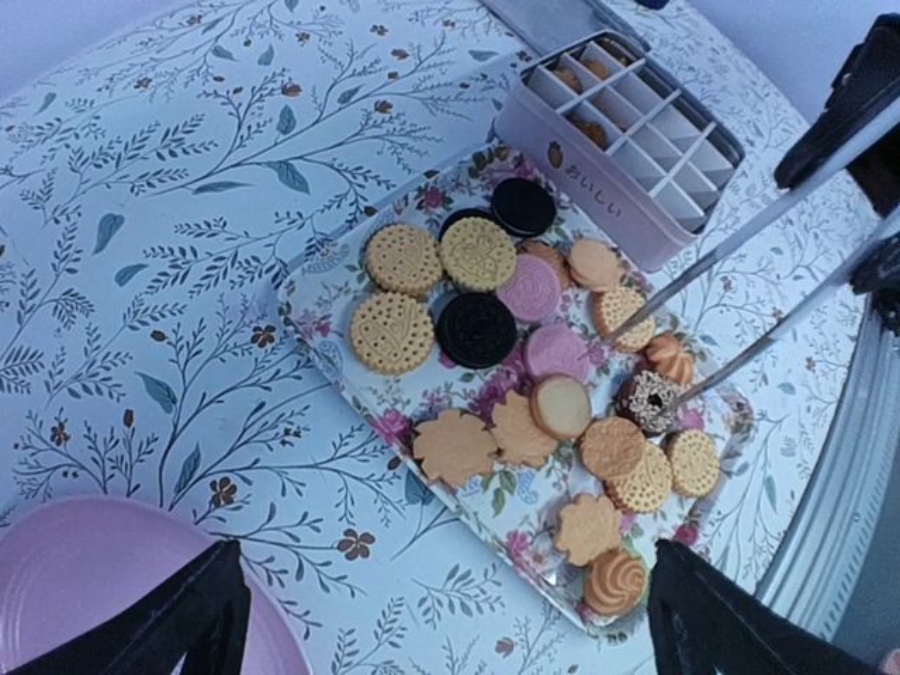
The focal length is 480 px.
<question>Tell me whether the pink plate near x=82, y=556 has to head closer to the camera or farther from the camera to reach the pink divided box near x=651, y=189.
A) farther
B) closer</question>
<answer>A)</answer>
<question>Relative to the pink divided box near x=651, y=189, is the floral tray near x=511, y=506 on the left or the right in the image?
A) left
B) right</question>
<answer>A)</answer>
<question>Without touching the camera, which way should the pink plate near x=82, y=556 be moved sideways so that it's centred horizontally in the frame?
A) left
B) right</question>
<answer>B)</answer>
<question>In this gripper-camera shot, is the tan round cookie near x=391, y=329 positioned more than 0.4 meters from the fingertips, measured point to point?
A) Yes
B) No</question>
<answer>B)</answer>
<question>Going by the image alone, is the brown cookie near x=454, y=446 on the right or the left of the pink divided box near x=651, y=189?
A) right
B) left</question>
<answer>B)</answer>
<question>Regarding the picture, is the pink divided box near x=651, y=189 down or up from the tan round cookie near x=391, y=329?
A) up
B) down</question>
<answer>A)</answer>
